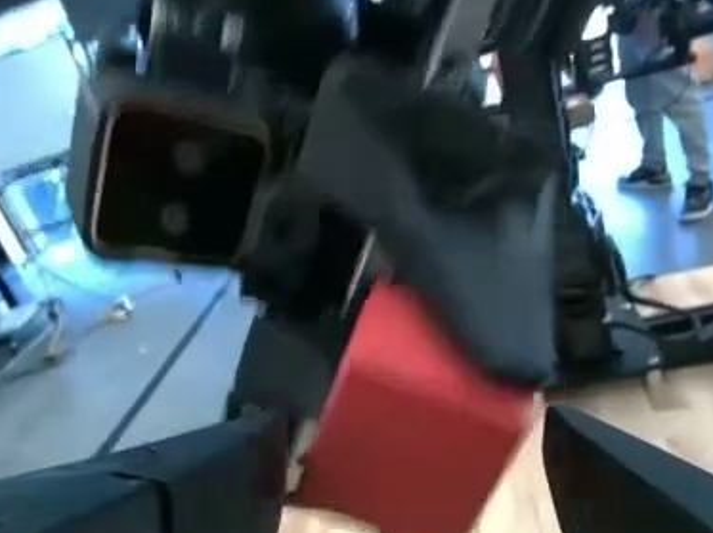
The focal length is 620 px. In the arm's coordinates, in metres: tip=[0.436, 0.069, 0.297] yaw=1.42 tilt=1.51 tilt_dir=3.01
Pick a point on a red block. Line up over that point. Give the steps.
Red block: at (411, 438)
Where the gripper would land: (413, 437)
Error right in the image ≈ 0.001 m
Error up in the image ≈ -0.012 m
Image right, in the arm's axes = (cos(yaw), sin(yaw)) = (cos(1.42), sin(1.42)) = (0.150, 0.989)
Image up, in the arm's axes = (-sin(yaw), cos(yaw)) = (-0.989, 0.150)
Move = error right * image right + error up * image up = 0.001 * (0.150, 0.989) + (-0.012) * (-0.989, 0.150) = (0.012, -0.001) m
New position = tip + move = (0.436, 0.069) + (0.012, -0.001) = (0.448, 0.068) m
Length of the move = sqrt(0.012^2 + (-0.001)^2) = 0.012 m
Lined up before the move (within 0.02 m)? 0.012 < 0.02, so yes
